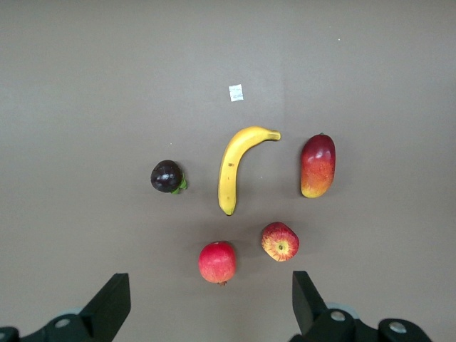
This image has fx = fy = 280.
Q1. Suppose the image is mirrored top-to-bottom; is the banana at pixel (249, 137) then positioned lower in it than the red apple at pixel (279, 241)?
A1. Yes

Q2. Using top-left origin pixel coordinates, which of the banana at pixel (249, 137) or the red apple at pixel (279, 241) has the maximum vertical coordinate?
A2. The red apple

Q3. From the camera's perspective, if the gripper moves sideways to knock the red apple at pixel (279, 241) aside, is the gripper side farthest from the red apple at pixel (279, 241) its right or left?
A3. Left

